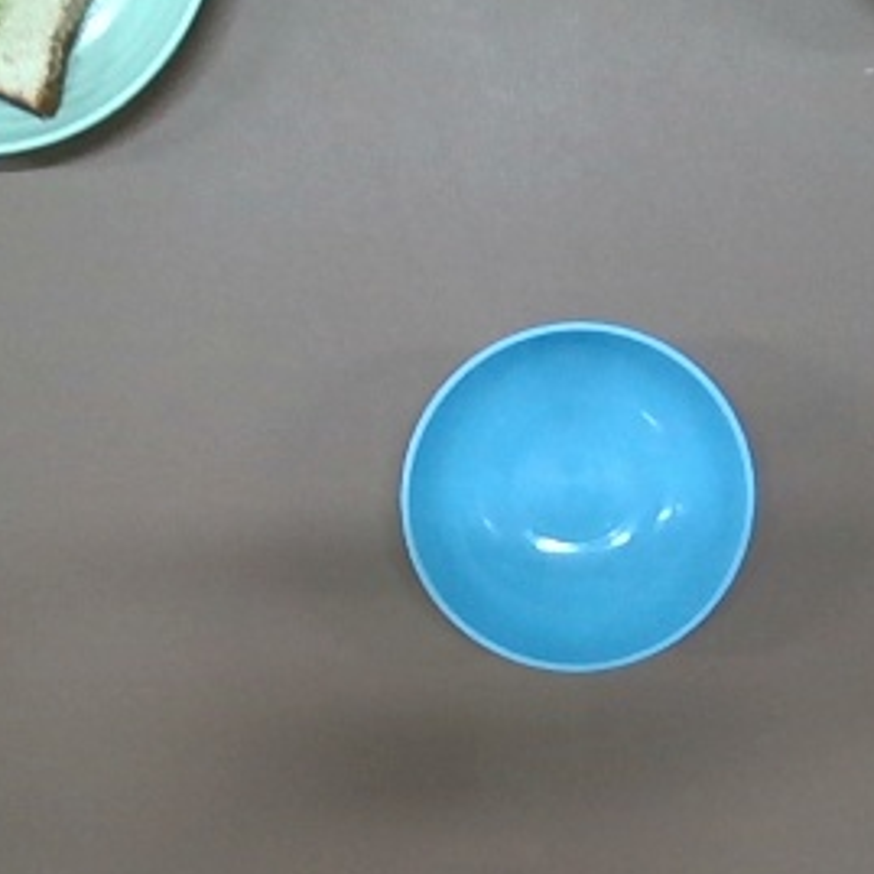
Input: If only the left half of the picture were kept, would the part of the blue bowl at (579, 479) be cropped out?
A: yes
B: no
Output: A
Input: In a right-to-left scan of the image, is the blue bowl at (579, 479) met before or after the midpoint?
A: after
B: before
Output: B
